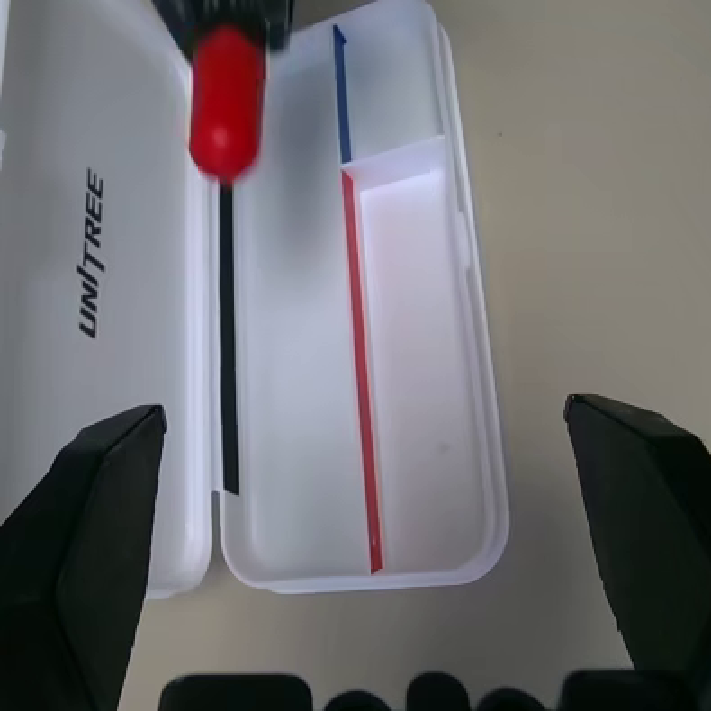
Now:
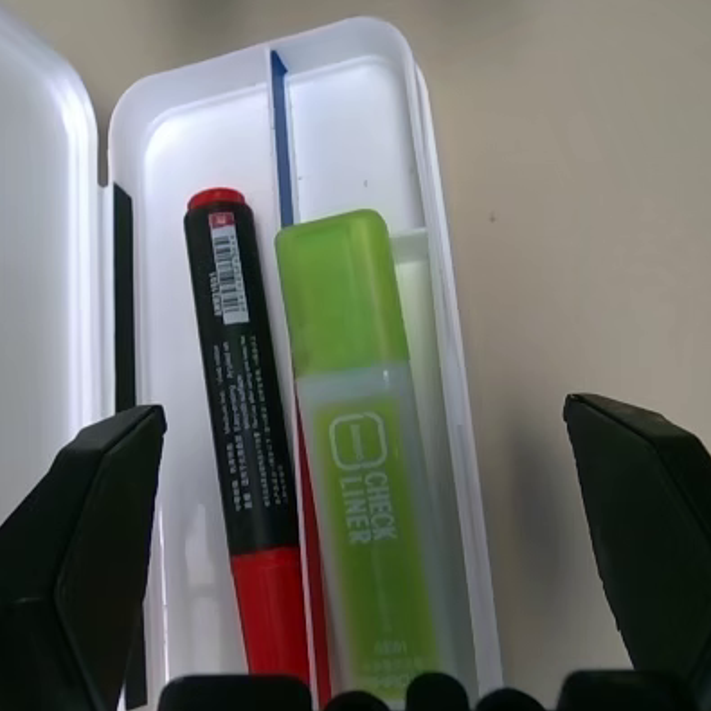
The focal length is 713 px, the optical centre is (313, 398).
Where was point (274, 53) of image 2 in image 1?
[336, 27]
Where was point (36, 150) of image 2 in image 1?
[165, 103]
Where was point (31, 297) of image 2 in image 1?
[160, 202]
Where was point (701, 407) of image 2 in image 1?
[653, 253]
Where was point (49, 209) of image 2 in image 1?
[173, 145]
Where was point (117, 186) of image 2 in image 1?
hidden
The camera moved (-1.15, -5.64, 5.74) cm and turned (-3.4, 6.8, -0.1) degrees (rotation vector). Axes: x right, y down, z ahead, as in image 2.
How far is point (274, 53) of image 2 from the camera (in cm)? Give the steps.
In image 1: (336, 27)
Lens distortion: small
Corrected for the turn = (336, 27) rotated by (3.4, -6.8, 0.1) degrees = (251, -30)
Parallax in y = -30 - 53 = -83 px
Pixels from centre = -30 - 398 = -428 px
Depth = (focal length × move down - pixels from centre × move ahead) / parallax = (713 × (-5.64) - (-428) × 5.74) / (-83) = (-4021.32 - (-2456.72)) / (-83) = -1564.6 / (-83) = 18.9 cm
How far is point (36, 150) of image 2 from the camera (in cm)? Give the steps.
In image 1: (165, 103)
Lens distortion: small
Corrected for the turn = (165, 103) rotated by (3.4, -6.8, 0.1) degrees = (69, 41)
Parallax in y = 41 - 150 = -109 px
Pixels from centre = 41 - 398 = -357 px
Depth = (focal length × move down - pixels from centre × move ahead) / parallax = (713 × (-5.64) - (-357) × 5.74) / (-109) = (-4021.32 - (-2049.18)) / (-109) = -1972.14 / (-109) = 18.1 cm
